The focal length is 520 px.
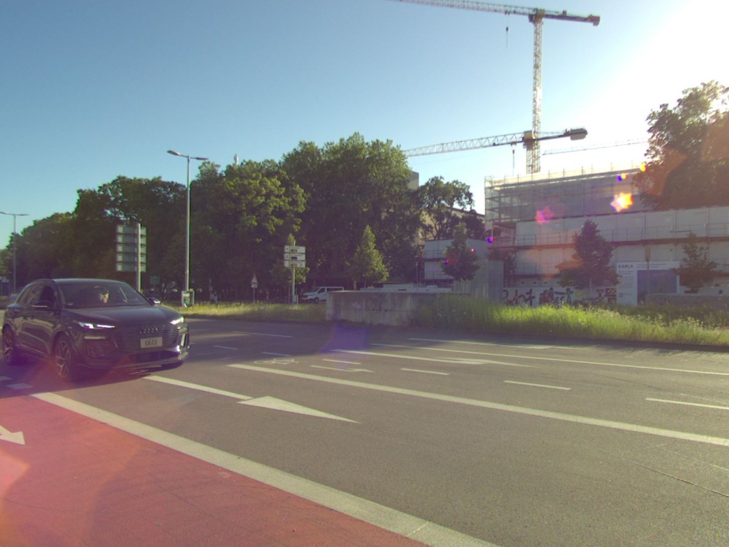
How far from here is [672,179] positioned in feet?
176

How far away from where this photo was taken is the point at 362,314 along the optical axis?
58.1ft

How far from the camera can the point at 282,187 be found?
69882 mm

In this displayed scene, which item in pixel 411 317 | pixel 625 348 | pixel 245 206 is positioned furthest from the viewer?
pixel 245 206

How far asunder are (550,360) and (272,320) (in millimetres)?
13270

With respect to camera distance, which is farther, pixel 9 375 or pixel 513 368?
pixel 9 375

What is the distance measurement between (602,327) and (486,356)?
406cm

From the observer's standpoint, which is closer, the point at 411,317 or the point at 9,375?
the point at 9,375

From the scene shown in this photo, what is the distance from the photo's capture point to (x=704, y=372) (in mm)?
7986

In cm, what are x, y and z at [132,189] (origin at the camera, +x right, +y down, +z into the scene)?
(-3299, -1165, 7665)

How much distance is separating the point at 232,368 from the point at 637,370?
23.1 feet

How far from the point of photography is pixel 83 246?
8179 cm

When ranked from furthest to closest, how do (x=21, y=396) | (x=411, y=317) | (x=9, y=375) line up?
(x=411, y=317) > (x=9, y=375) > (x=21, y=396)

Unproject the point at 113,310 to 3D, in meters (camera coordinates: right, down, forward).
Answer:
(-4.49, 0.64, 9.62)

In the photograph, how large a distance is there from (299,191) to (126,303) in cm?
5954

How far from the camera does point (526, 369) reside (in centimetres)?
876

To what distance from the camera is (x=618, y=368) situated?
8.59 meters

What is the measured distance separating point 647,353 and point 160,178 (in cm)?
7966

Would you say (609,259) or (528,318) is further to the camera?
(609,259)

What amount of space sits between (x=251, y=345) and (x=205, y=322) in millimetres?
9959

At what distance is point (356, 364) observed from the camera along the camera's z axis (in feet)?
32.2

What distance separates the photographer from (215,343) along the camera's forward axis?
14302mm

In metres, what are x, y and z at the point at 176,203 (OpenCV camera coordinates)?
(-27.44, -9.96, 78.28)
